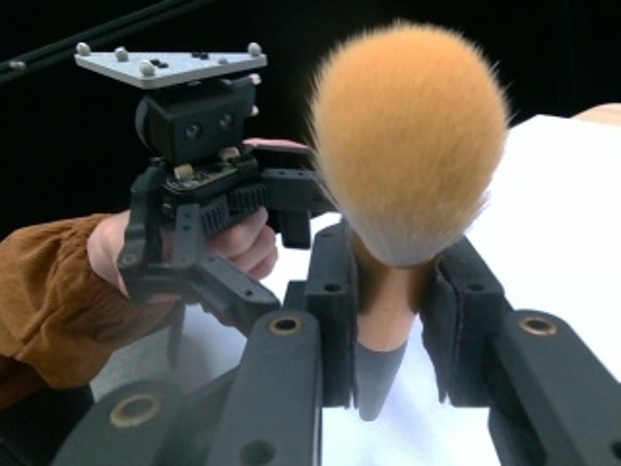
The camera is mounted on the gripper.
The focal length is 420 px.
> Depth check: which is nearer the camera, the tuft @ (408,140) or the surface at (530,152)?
the tuft @ (408,140)
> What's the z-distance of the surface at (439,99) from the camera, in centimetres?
6 centimetres
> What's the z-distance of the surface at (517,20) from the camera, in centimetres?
109 centimetres
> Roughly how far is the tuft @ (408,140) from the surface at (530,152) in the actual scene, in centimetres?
46 centimetres
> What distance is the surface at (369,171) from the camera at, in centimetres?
6 centimetres
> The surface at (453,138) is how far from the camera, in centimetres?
6 centimetres
